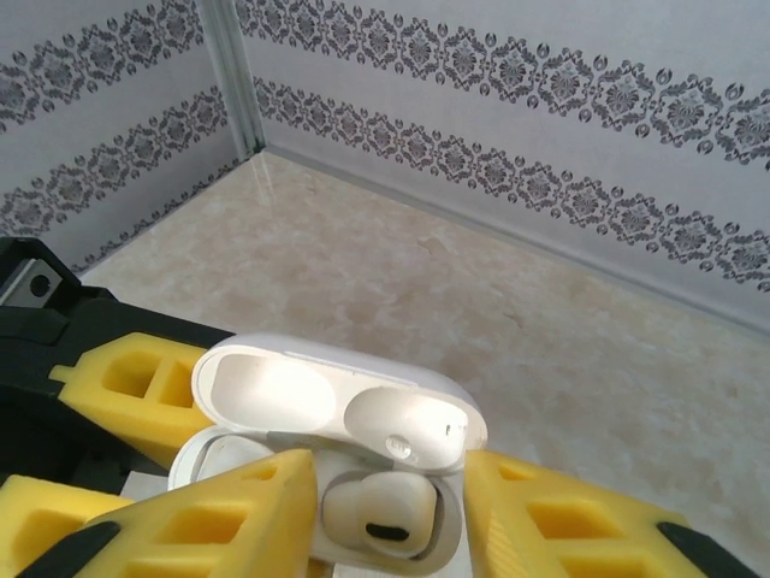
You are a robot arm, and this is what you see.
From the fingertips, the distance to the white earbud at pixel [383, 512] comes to 0.3 in.
